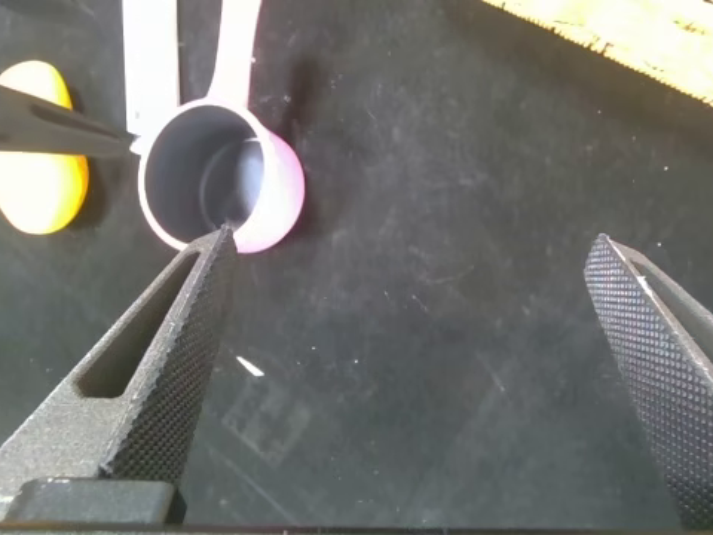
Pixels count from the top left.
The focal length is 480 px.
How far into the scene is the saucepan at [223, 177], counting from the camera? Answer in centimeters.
33.5 cm
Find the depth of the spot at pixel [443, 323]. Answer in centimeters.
28.4 cm
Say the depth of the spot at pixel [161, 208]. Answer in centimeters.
29.9 cm
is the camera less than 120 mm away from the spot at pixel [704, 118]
no
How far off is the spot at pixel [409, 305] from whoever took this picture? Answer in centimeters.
29.1 cm
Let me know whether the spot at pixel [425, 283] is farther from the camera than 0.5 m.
no
